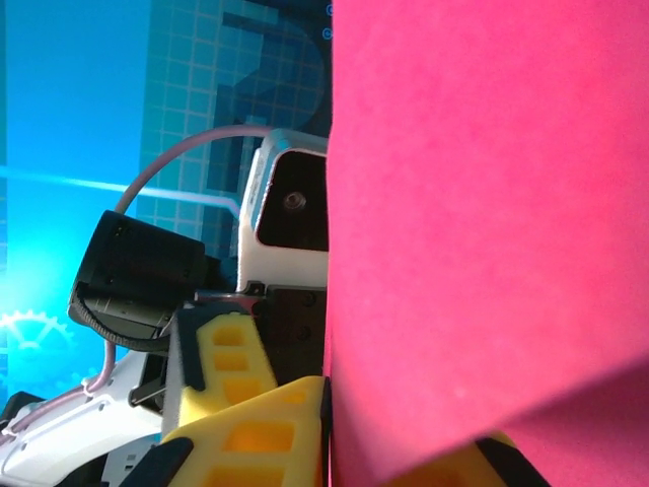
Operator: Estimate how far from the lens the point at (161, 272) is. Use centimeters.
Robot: 21.7 cm
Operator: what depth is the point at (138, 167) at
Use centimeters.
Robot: 63.2 cm
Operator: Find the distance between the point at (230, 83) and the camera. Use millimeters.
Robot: 656 mm
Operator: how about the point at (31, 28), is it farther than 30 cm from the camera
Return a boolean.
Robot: true
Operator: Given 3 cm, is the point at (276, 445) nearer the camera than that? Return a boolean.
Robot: false
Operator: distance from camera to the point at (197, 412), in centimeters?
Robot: 10.0 cm
